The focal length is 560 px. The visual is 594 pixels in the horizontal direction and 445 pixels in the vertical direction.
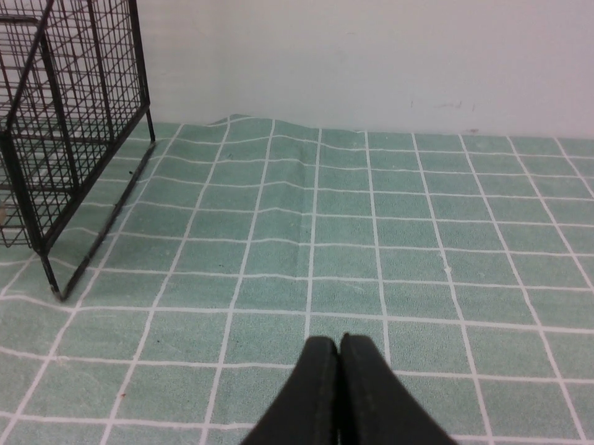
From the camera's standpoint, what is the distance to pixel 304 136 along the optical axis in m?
0.559

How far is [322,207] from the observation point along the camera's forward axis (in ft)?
1.498

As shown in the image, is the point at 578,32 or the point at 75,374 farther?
the point at 578,32

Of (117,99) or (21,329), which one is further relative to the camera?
(117,99)

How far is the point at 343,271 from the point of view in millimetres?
389

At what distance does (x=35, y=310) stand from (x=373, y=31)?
37.0 cm

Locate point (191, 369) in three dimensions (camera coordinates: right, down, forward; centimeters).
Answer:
(-5.9, 8.2, 31.6)

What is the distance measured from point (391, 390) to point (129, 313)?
0.291 meters

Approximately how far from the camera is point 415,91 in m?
0.556

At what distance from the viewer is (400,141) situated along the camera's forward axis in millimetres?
560

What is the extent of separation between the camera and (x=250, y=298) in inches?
14.36

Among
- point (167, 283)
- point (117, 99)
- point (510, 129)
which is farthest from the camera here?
point (510, 129)

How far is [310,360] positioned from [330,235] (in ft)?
1.060

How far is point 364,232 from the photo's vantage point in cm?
42.9

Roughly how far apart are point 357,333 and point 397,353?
2.7 cm

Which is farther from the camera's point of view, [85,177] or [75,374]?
[85,177]

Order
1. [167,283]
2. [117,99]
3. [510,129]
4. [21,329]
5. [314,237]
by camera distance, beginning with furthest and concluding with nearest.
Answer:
1. [510,129]
2. [117,99]
3. [314,237]
4. [167,283]
5. [21,329]

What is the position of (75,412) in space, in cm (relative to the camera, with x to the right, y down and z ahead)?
(-11.3, 9.8, 29.3)

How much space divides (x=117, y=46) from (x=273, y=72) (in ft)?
0.483

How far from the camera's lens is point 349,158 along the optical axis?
529mm

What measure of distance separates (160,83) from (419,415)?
538 millimetres

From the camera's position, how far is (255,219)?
43.9 cm

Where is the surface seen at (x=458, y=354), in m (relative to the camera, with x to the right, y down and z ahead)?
(0.095, 0.078, 0.327)
